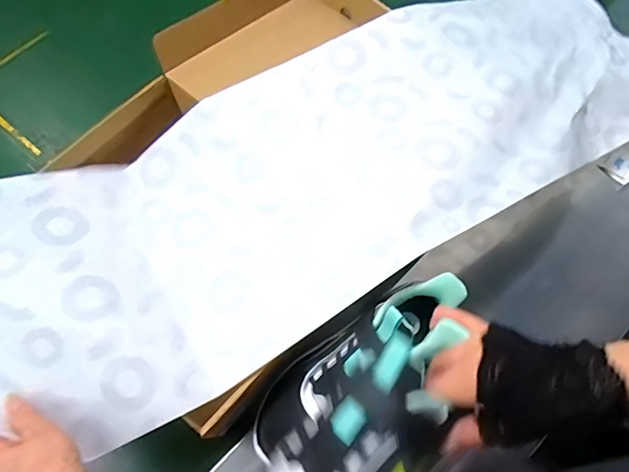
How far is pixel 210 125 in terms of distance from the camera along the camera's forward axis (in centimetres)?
54.4

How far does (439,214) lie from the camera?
459 millimetres

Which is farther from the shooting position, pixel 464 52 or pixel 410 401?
pixel 464 52

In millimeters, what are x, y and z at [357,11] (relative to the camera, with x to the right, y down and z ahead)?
(58, -286, 636)

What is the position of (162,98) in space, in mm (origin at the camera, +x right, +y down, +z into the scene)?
(-175, -156, 570)

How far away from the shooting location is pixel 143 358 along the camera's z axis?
0.41 metres

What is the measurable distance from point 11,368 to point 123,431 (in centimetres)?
11.2

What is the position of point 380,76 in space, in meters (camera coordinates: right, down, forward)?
(0.078, -0.180, 0.555)

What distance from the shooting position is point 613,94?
0.61 m

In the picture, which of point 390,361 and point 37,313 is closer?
point 390,361

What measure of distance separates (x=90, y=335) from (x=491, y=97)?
0.49 m

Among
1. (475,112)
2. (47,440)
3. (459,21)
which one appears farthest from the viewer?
(459,21)

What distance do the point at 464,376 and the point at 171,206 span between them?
35.0 cm

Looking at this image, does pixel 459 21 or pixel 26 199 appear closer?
pixel 26 199

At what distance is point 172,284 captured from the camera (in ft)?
1.51

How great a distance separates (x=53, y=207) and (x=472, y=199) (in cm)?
42.5

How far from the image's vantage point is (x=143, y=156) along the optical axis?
0.54 m

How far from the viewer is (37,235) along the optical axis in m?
0.46

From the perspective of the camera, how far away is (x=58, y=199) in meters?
0.49

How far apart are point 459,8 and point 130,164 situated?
0.46 m

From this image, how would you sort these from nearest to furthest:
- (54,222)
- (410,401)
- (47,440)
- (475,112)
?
1. (410,401)
2. (47,440)
3. (54,222)
4. (475,112)

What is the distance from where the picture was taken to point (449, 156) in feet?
1.62

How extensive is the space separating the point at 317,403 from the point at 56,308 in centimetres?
25.0
